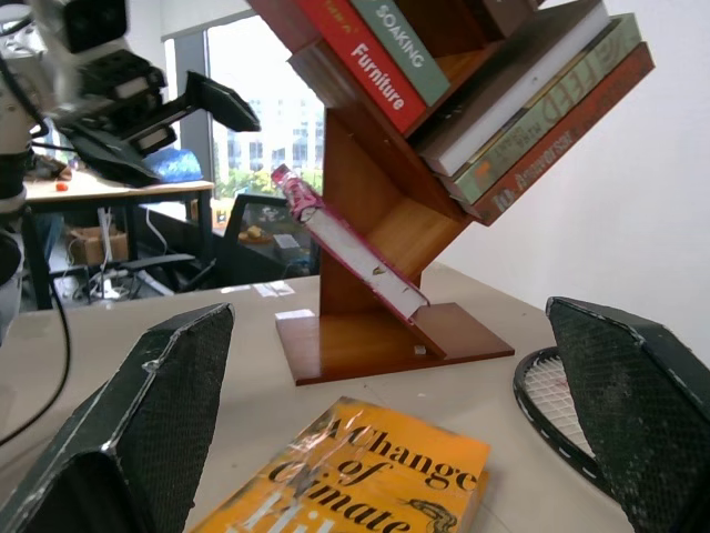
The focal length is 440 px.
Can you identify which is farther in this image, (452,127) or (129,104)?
(452,127)

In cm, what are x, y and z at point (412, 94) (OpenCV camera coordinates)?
(6.1, -17.1, 43.4)

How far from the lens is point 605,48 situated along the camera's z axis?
0.432 meters

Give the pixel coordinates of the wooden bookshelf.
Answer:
[368,234]

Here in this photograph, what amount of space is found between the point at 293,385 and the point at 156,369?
0.447 metres

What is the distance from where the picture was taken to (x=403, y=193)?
2.099ft

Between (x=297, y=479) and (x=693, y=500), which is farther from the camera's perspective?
(x=297, y=479)

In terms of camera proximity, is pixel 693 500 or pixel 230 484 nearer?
pixel 693 500

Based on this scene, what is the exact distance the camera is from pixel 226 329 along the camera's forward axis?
0.099 m

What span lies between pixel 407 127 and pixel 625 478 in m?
0.415

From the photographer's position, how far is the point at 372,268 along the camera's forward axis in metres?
0.440

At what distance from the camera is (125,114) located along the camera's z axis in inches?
12.02

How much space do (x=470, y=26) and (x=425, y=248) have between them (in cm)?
23.9

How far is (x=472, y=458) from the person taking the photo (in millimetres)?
354

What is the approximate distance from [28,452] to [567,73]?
62.4cm

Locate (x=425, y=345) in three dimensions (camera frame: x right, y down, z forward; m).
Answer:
(0.092, 0.097, 0.537)

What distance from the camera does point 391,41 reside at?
40.6 cm

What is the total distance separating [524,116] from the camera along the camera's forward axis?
0.436m
